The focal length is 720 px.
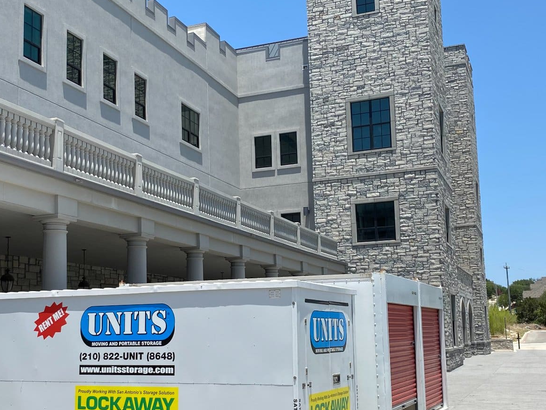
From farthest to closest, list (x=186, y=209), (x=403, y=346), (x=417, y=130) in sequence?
(x=417, y=130)
(x=186, y=209)
(x=403, y=346)

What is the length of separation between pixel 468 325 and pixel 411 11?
18.9 metres

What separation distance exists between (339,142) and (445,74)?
44.0 feet

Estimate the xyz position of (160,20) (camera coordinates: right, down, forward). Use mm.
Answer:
(-4273, -6966, 27414)

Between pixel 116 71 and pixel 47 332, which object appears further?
pixel 116 71

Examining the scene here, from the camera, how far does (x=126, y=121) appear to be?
24610 mm

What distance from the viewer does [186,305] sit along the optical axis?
10.0 metres

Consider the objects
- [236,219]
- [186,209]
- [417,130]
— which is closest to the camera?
[186,209]

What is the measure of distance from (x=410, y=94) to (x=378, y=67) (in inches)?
82.4

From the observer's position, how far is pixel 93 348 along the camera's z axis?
1051cm

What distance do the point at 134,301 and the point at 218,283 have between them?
56.0 inches

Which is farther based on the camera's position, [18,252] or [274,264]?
[274,264]

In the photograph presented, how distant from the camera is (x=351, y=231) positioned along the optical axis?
1341 inches

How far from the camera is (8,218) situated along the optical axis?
14.6m

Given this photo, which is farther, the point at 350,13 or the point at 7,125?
the point at 350,13

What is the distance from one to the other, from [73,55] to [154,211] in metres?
7.53

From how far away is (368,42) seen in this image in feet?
113

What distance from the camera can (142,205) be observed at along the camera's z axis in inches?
660

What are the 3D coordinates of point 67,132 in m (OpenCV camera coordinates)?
(-4.10, -1.45, 14.32)

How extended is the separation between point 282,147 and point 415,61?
750 cm

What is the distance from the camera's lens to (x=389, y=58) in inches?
1342

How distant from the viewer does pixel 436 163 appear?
108 ft

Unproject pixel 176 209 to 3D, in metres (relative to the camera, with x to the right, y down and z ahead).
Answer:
(-2.42, 0.12, 18.06)
